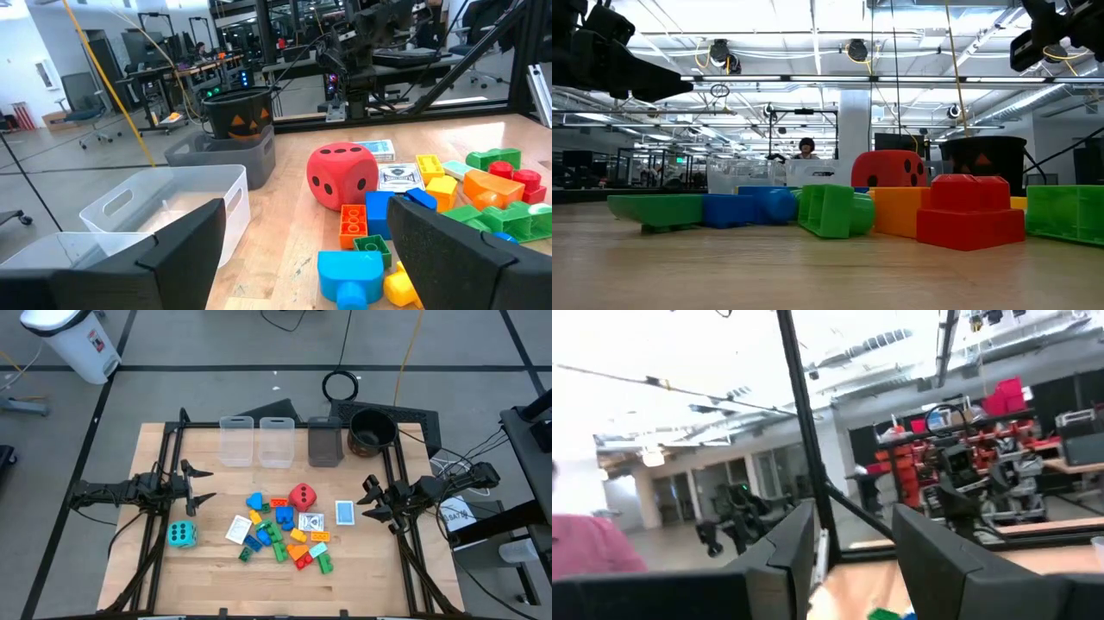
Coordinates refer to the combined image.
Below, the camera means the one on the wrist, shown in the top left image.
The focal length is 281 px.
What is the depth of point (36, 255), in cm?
30.4
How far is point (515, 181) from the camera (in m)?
0.348
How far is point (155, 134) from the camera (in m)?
4.236
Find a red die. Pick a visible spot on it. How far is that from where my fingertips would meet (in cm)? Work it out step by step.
Where the fingertips would meet: at (304, 207), depth ≈ 11.0 cm
Red die: at (342, 175), depth ≈ 36.1 cm
Ahead = object depth - fingertip depth = 36.1 - 11.0 = 25.1 cm
Right of the fingertips ≈ 7.3 cm
Down from the fingertips ≈ 0.4 cm
Total distance = √(ahead² + right² + down²) = √(25.1² + 7.3² + 0.4²) = 26.1 cm
